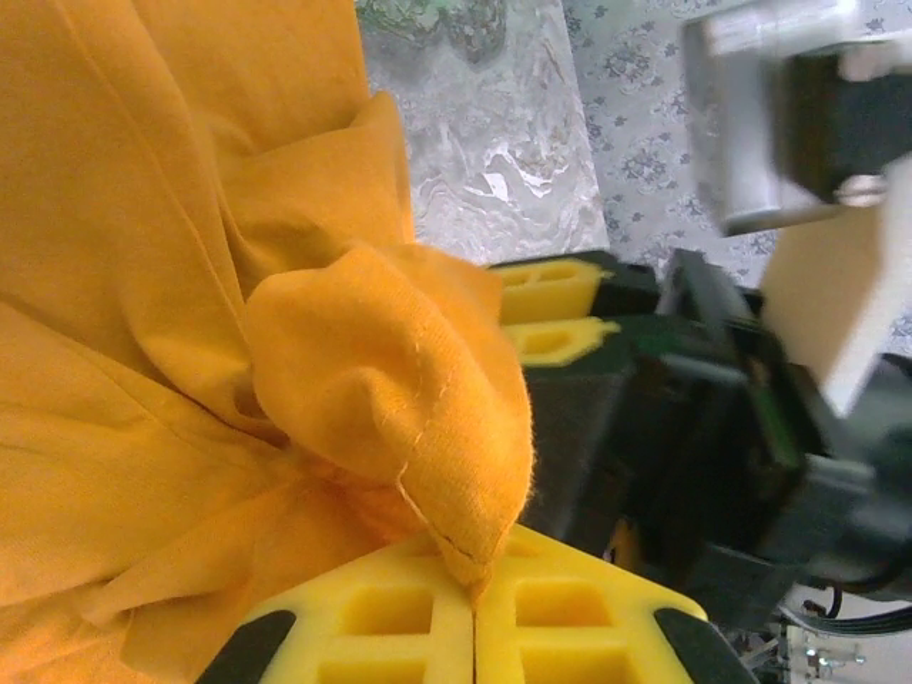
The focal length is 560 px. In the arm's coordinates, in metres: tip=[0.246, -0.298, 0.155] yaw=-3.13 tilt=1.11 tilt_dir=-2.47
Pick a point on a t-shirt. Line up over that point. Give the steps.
T-shirt: pixel (157, 285)
Going straight down, the gripper lands at: (133, 500)
Error right in the image ~ 0.002 m
Error up in the image ~ 0.060 m
Image right, in the arm's axes = (cos(yaw), sin(yaw)) = (cos(-3.13), sin(-3.13)) = (-1.000, -0.012)
Image up, in the arm's axes = (-sin(yaw), cos(yaw)) = (0.012, -1.000)
Move = error right * image right + error up * image up = 0.002 * (-1.000, -0.012) + 0.060 * (0.012, -1.000) = (-0.001, -0.060) m
Target = tip + move = (0.246, -0.298) + (-0.001, -0.060) = (0.245, -0.358) m
Distance to move = sqrt((-0.001)**2 + (-0.060)**2) = 0.060 m
Lined up already (within 0.02 m)? 0.060 >= 0.02, so no
